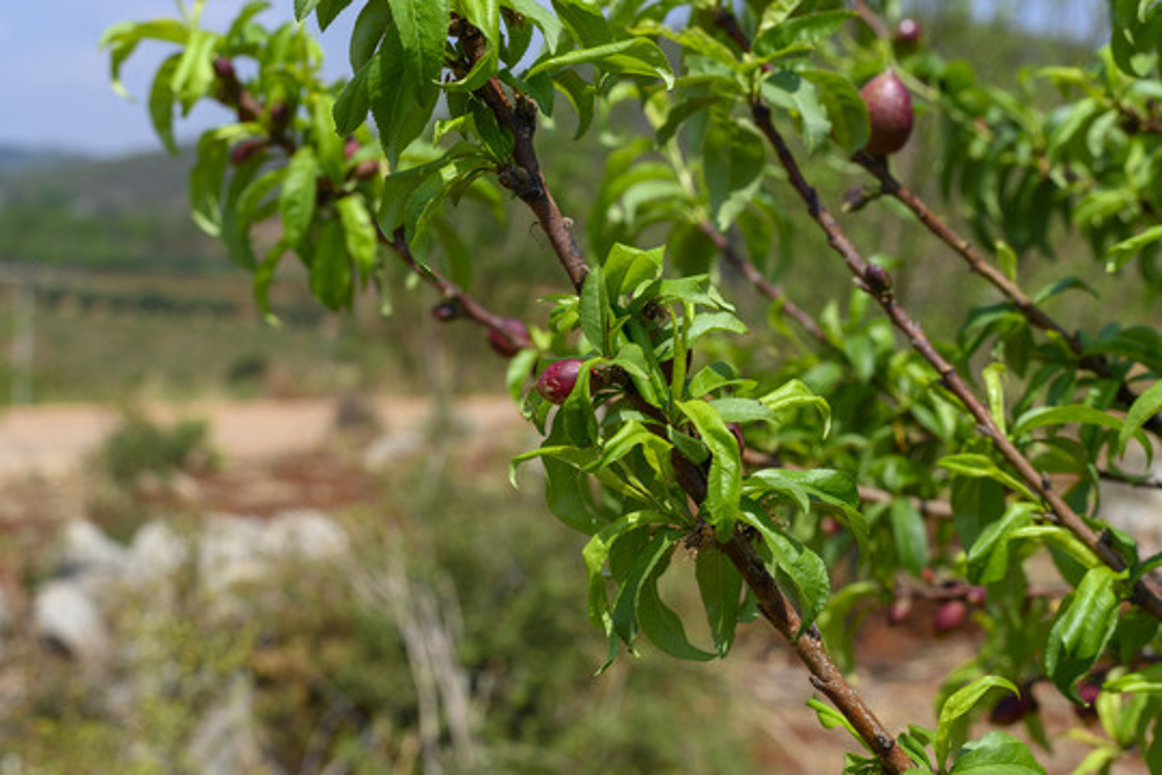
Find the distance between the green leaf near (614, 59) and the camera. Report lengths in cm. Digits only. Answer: 80.6
